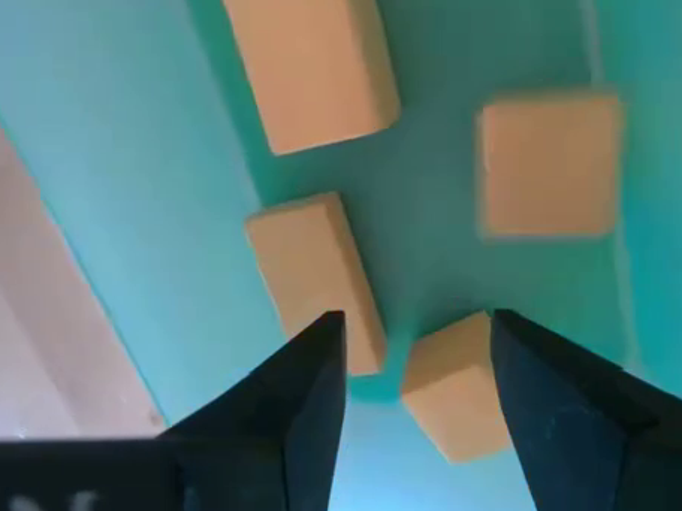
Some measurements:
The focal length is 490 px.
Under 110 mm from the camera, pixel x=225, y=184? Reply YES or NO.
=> NO
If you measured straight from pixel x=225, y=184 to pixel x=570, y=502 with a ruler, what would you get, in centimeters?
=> 13.9 cm
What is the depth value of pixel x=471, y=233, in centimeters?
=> 15.1 cm
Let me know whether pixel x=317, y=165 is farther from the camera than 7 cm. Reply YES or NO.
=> YES
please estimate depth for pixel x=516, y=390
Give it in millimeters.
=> 89 mm
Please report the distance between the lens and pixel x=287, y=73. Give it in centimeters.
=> 11.9 cm
